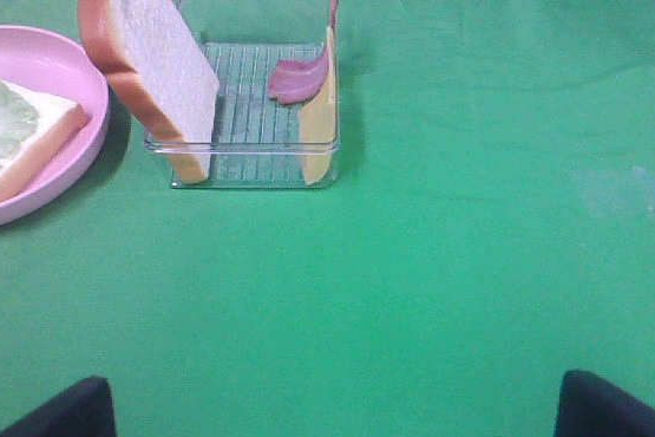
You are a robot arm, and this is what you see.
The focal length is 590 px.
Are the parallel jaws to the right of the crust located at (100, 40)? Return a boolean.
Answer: True
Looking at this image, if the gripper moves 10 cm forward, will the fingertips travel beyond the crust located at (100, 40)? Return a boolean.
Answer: False
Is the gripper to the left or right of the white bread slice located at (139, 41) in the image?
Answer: right
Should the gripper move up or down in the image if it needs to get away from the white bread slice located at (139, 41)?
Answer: down
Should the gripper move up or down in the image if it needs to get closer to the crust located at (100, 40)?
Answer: up
